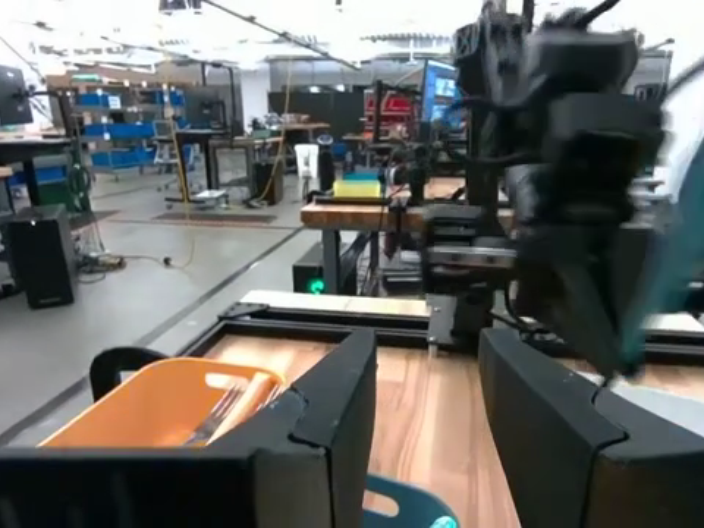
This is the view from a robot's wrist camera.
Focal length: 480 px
how much further back is point (294, 187) compared to point (116, 55)
[cm] Digits only.
Answer:
96
how much further back is point (222, 93) compared to point (509, 28)
[cm] Digits only.
Answer:
494
how much further back is point (429, 46) compared to point (210, 280)
[cm] Digits only.
Answer:
144
camera to point (132, 496) distance pls
[cm] Digits only.
Answer:
4
For the log: distance between point (429, 46) and point (509, 28)? [cm] Digits only.
Answer:
503
Any idea how far point (132, 496) is from point (294, 187)? [cm] Digits only.
Answer:
632
